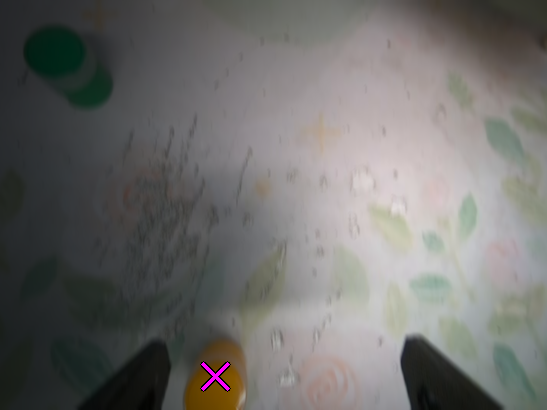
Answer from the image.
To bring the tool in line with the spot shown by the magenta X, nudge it left.
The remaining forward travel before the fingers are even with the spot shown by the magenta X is 2 cm.
